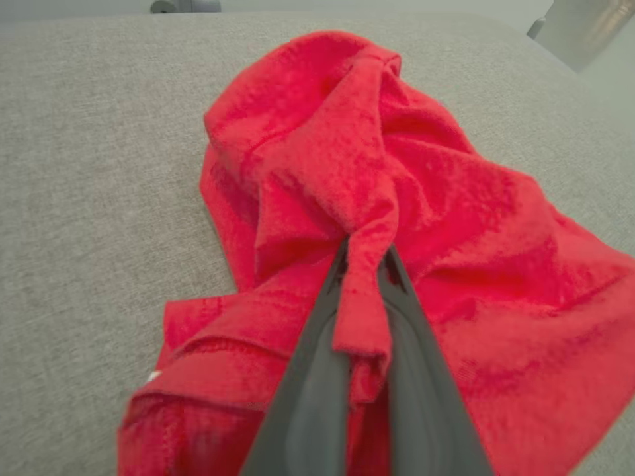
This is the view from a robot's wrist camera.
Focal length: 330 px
Q1. What distance is there between pixel (148, 279) and pixel (457, 44)?
[A] 15.3 in [B] 7.2 in [C] 32.1 in
A1. A

Q2. ok so pixel (128, 219) and pixel (404, 118), which one is further away from the camera in this shot
[A] pixel (404, 118) [B] pixel (128, 219)
A2. B

Q3. what is distance of pixel (457, 44) to the camera
[A] 20.2 in [B] 13.4 in
A3. B

Q4. what is the distance from camera to pixel (148, 279) minus the distance to pixel (399, 175)
A4. 1.4 in

Q5. Depth estimate for pixel (482, 295), please.
[A] 8.4 in [B] 3.9 in
A5. B

